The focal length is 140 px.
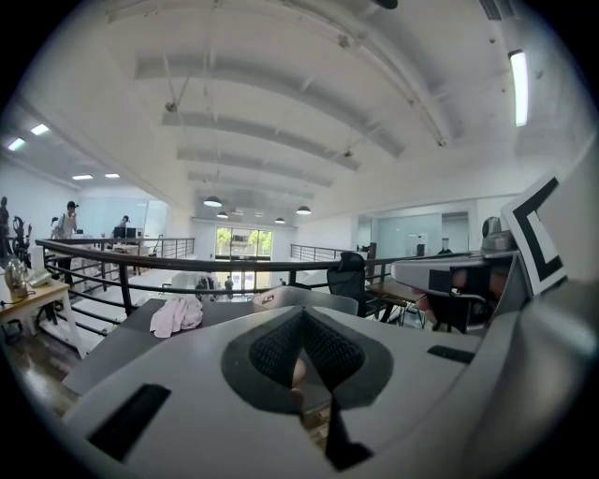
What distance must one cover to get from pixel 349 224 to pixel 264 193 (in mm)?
3910

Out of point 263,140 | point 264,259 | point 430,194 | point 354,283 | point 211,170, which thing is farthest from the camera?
point 264,259

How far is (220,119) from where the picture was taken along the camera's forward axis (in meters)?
2.384

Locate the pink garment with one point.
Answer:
(177, 317)

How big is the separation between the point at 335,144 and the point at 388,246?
4084mm

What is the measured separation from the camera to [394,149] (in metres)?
2.850

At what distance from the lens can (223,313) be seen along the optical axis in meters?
0.708

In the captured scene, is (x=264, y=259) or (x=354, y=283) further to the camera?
(x=264, y=259)

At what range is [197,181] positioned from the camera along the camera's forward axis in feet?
14.424

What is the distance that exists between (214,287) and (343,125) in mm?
8268

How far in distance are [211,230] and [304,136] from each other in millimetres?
5996

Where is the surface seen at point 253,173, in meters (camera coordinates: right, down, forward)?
(-1.707, -2.260, 4.662)

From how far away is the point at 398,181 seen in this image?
3265mm

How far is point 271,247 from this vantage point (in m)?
7.397

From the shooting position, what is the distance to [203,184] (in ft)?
15.581

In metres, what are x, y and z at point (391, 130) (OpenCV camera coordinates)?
(1.984, -2.321, 2.325)

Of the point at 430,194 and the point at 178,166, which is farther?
the point at 178,166

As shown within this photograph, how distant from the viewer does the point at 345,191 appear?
4.922 meters

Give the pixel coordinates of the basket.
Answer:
(305, 299)
